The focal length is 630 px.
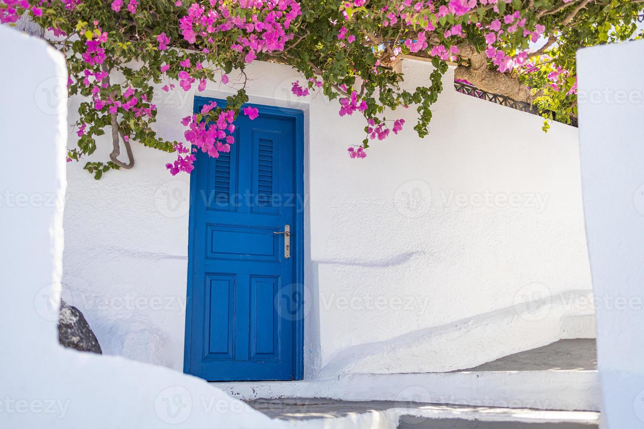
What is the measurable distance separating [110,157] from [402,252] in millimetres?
2263

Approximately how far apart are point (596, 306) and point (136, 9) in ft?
10.5

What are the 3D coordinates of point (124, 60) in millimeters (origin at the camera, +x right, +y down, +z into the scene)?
(-1353, -1055, 4338)

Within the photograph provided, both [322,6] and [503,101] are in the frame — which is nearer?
[322,6]

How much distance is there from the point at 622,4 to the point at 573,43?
494 mm

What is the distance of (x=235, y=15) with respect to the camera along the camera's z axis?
3913mm

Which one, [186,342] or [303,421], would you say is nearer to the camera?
[303,421]

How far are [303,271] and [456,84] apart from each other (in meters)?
2.22

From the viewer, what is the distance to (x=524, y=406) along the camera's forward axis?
135 inches

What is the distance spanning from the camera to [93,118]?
4.10 metres

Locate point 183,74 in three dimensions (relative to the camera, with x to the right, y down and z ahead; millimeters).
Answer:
(-889, -896, 4052)

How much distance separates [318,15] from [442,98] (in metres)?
1.64

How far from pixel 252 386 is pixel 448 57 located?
2865 millimetres

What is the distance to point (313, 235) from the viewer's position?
470 centimetres

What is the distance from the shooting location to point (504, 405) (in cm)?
347

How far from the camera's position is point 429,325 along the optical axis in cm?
482

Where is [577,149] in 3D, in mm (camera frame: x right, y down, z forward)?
(2443, -621, 6026)

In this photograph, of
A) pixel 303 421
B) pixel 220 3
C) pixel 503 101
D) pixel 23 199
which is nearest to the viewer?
pixel 23 199

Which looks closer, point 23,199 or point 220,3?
point 23,199

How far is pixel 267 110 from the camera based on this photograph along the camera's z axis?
4949mm

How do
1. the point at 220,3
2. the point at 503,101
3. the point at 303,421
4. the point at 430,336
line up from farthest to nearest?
the point at 503,101 → the point at 430,336 → the point at 220,3 → the point at 303,421

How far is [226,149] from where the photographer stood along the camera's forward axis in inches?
171

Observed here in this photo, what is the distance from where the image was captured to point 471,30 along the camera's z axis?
4.56 metres
